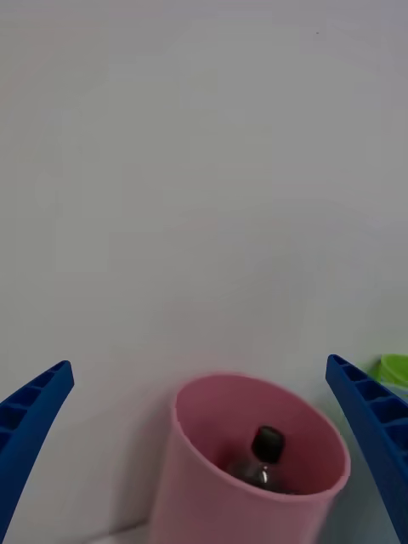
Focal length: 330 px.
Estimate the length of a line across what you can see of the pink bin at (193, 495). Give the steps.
Real span ≈ 15.9 cm
Opposite edges: (165, 459), (349, 459)
Span in the image = 349 − 165 = 184 px
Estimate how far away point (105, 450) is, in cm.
35.4
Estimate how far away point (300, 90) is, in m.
0.337
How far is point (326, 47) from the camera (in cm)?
33.9
